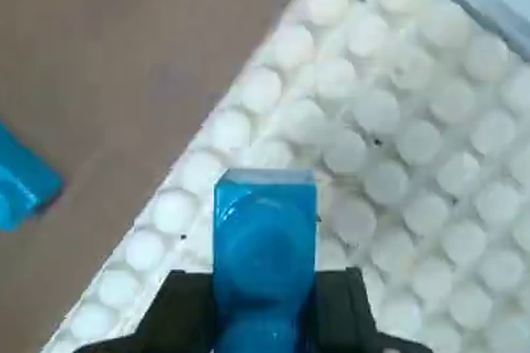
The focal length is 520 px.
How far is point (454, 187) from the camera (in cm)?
31.2
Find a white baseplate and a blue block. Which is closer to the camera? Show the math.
White baseplate: at (440, 206), depth: about 31.3 cm
Blue block: at (263, 254), depth: about 12.6 cm
Compare the depths: 12.6 < 31.3
Answer: blue block
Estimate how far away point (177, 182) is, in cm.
32.0
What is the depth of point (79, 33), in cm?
33.7
